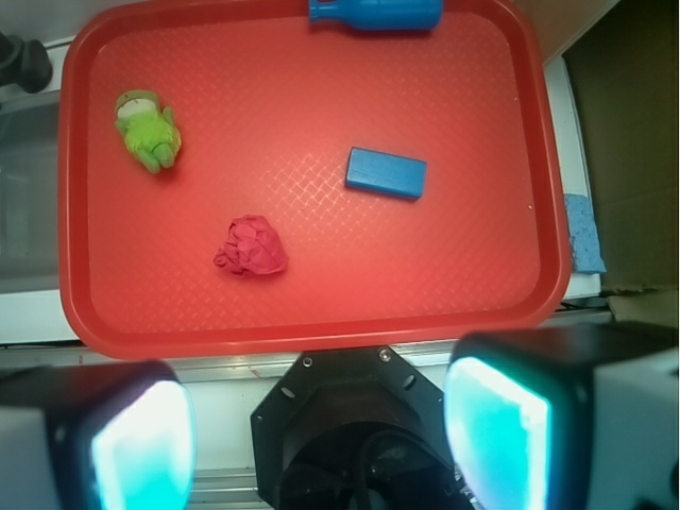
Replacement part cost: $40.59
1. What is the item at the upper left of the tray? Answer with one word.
Toy
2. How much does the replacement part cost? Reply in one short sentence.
The replacement part costs $40.59.
3. Estimate the distance that separates the blue block at x=387, y=171 and the dark red wrinkly cloth ball at x=252, y=245. Tell me briefly.
Best guess: 11.8 cm.
4. What is the distance between the camera and the dark red wrinkly cloth ball at x=252, y=245? Tell me briefly.
Roughly 23.8 cm.
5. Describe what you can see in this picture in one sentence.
A red tray holds a small green plush toy, a crumpled pinkish-red ball, a blue block and a blue bottle-shaped object, with two glowing gripper fingers in the foreground.
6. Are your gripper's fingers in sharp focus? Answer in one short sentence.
No, they look blurry and have very bright, glowing areas.
7. Give the depth of the blue block at x=387, y=171 relative to the camera. Tell me briefly.
It's 26.9 cm away.
8. Estimate the distance between the camera and the tray at x=319, y=328. Tell me briefly.
26.7 cm or so.
